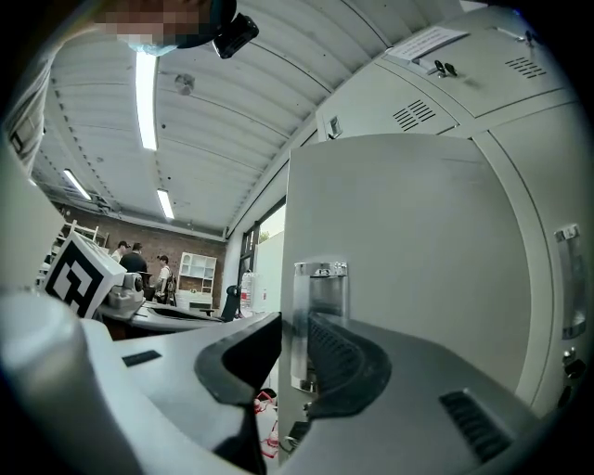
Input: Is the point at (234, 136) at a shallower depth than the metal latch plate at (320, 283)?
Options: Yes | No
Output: No
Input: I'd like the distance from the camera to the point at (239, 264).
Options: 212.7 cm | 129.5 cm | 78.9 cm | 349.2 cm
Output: 349.2 cm
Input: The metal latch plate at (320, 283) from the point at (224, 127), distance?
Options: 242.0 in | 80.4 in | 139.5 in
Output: 80.4 in
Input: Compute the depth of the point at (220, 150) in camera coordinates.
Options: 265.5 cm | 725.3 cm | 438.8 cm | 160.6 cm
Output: 160.6 cm
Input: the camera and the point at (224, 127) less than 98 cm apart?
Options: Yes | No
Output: No
